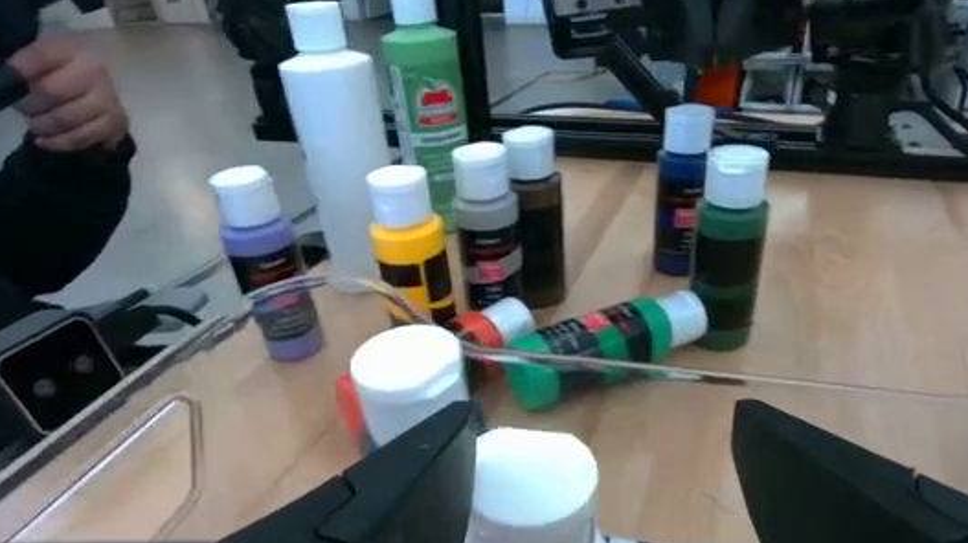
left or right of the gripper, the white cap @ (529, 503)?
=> left
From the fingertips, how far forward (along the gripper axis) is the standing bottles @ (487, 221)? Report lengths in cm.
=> around 20.1cm
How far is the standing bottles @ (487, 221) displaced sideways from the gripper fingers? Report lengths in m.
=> left by 0.040m
